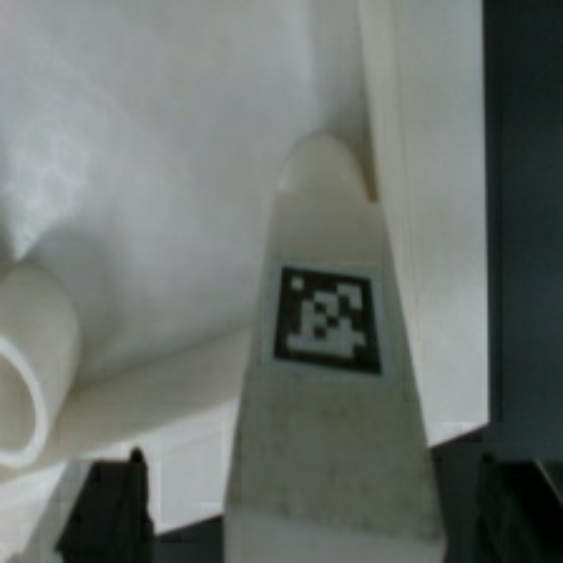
Question: From this vantage point, how far off is the point at (229,446) (cm)? Format: JSON
Answer: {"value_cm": 13.9}

Question: Please determine how far apart the point at (511,493) and the point at (232,405) are. (in cm) Format: JSON
Answer: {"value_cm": 8.5}

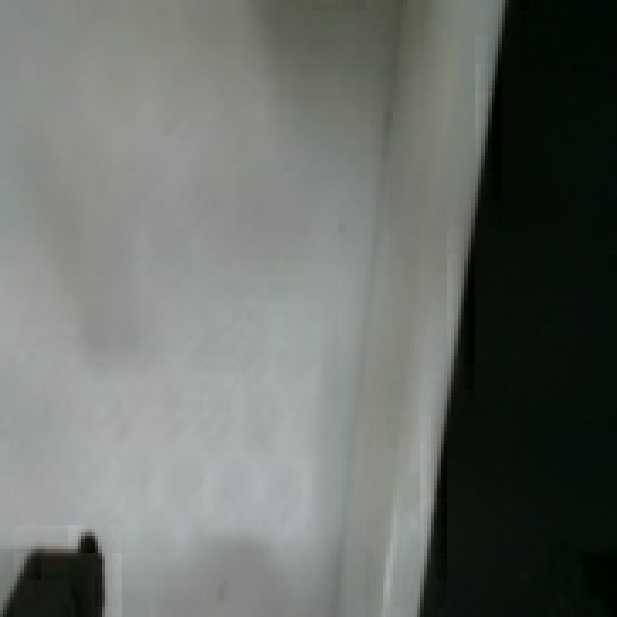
Question: From this vantage point, how far off is the point at (171,194) (cm)? Format: JSON
Answer: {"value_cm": 10.1}

Question: Please determine how far apart the point at (283,191) and the point at (208,527) are. (in cm) Format: JSON
Answer: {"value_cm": 4.6}

